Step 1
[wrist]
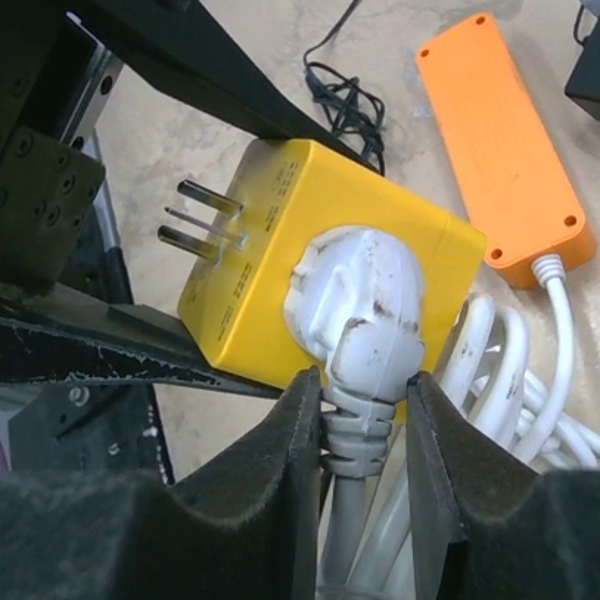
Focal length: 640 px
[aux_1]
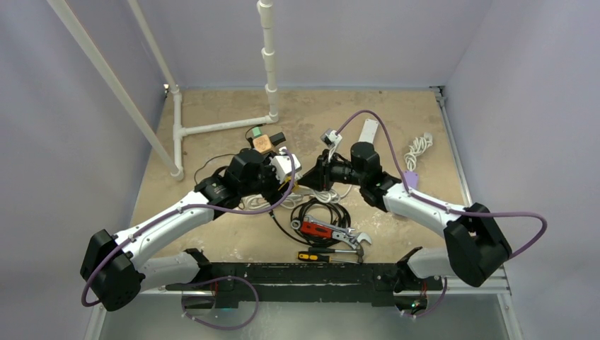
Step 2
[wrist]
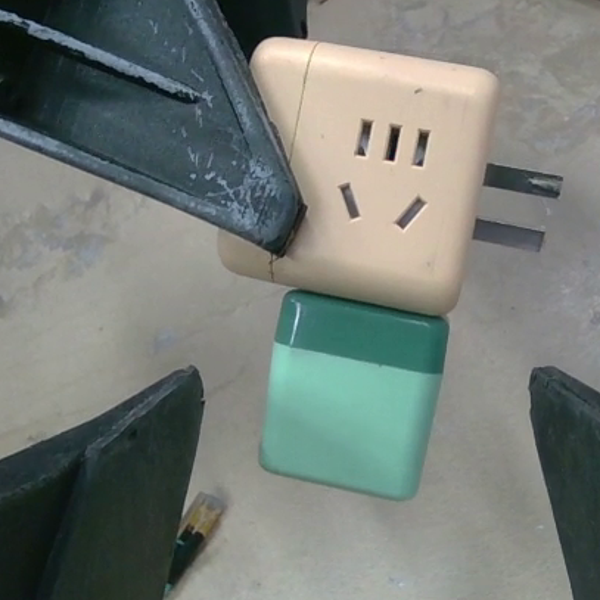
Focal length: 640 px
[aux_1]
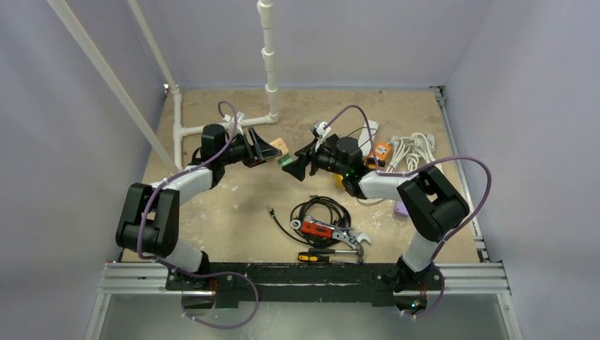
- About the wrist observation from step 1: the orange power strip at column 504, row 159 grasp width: 0.05 meters
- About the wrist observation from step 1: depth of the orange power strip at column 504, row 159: 0.32 meters
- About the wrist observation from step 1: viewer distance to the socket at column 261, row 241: 0.15 meters
